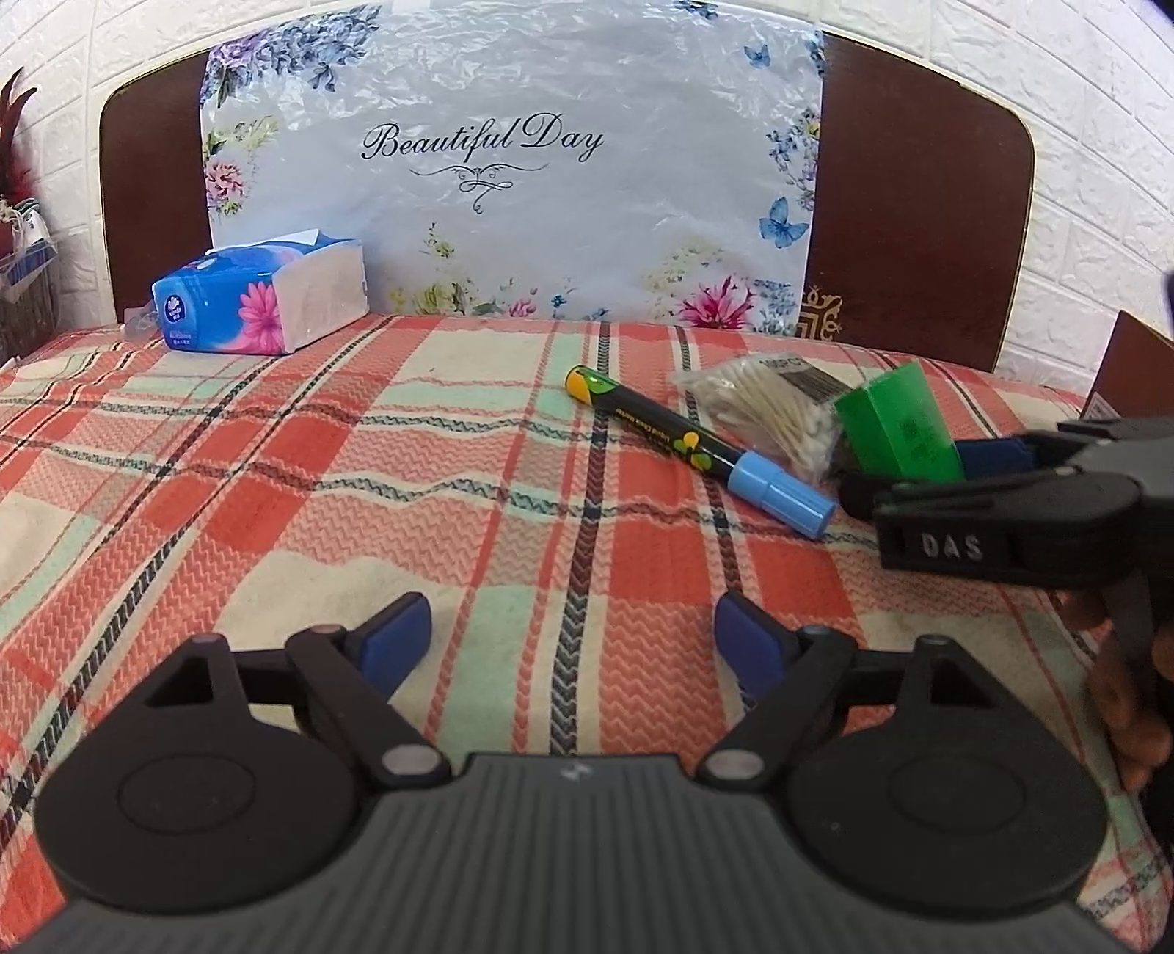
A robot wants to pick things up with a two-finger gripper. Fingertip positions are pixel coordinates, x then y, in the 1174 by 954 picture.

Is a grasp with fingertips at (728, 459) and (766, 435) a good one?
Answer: No

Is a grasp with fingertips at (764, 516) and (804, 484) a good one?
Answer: No

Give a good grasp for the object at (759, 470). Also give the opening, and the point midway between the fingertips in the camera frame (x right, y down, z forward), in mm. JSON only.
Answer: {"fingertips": [[661, 485], [723, 430]], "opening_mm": 56, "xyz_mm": [52, -9, 224]}

